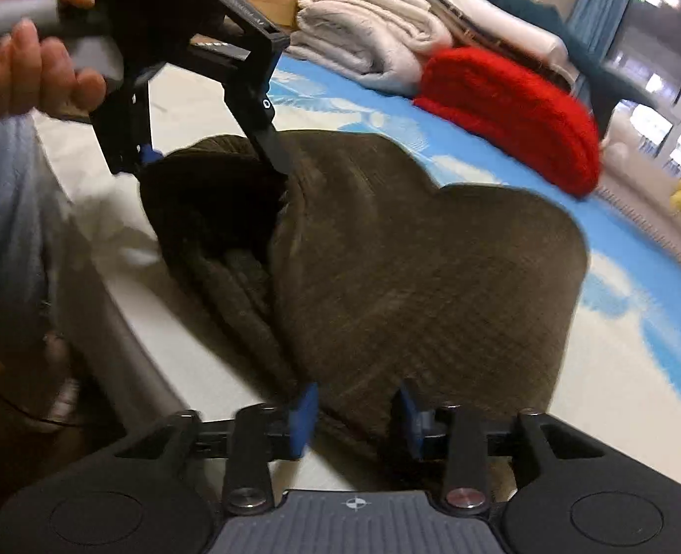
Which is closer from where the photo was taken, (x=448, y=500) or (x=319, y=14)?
(x=448, y=500)

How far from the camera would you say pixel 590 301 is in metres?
0.45

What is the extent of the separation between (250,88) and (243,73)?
0.44 inches

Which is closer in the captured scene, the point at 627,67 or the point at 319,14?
the point at 319,14

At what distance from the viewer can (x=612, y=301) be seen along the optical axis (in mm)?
475

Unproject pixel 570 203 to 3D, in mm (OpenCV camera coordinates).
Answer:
(597, -203, 827)

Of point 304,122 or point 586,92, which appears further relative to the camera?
point 586,92

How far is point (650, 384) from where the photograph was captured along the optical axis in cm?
33.4

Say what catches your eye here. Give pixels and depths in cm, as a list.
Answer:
- red knitted garment (510, 105): 89.1 cm

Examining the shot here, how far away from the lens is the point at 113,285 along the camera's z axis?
23.1 centimetres

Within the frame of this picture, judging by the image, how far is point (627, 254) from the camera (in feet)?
2.31

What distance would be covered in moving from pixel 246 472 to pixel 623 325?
1.877 ft

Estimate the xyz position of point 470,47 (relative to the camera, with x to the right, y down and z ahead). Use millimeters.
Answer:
(401, -749, 980)

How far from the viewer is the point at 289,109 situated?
26.24 inches

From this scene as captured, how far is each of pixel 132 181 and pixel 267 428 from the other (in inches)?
14.05

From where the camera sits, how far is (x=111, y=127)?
21.9 cm

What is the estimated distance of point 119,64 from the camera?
0.545ft

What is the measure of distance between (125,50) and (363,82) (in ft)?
3.45
